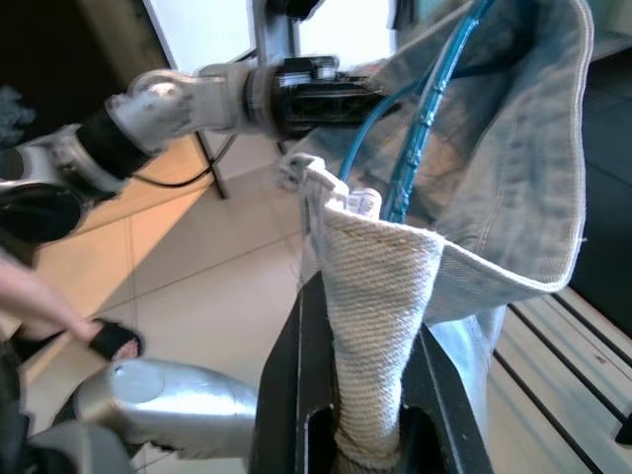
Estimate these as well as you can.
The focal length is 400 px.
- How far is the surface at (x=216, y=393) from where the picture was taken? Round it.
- 18 inches
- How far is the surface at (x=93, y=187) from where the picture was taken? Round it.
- 14 inches
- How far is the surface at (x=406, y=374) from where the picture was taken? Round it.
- 3 inches
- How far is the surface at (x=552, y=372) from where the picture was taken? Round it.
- 35 inches
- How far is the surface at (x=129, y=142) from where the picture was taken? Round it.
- 13 inches
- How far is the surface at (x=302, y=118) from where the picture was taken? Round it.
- 11 inches
